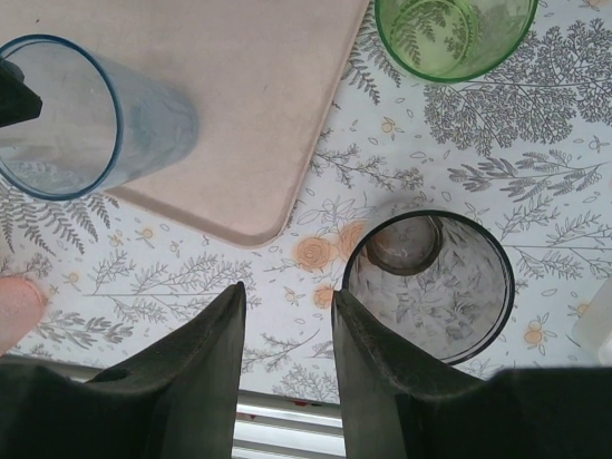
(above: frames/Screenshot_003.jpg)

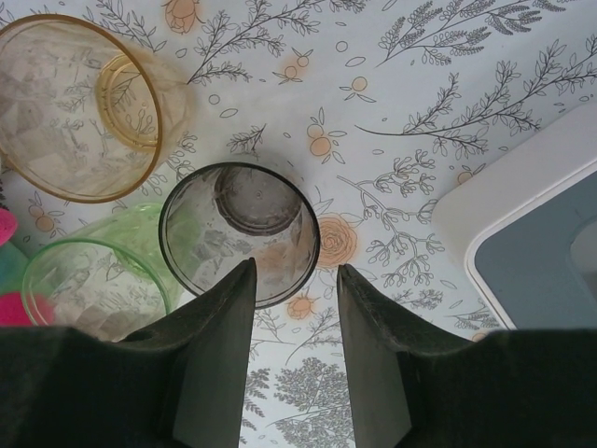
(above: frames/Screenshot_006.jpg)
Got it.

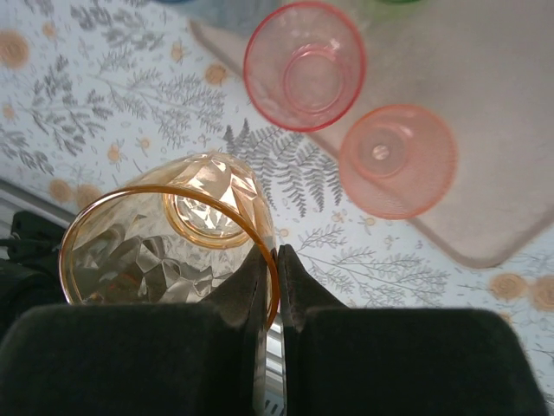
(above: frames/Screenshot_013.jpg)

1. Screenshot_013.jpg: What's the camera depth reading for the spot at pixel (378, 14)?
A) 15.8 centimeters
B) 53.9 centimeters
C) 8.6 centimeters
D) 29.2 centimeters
D
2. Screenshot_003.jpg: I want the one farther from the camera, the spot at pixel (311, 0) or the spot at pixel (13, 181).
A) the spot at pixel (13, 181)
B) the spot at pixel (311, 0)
B
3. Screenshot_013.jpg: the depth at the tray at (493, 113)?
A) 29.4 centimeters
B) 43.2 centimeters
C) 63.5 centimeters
A
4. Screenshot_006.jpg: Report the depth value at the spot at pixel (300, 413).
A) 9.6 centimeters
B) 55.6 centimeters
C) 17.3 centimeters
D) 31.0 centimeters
D
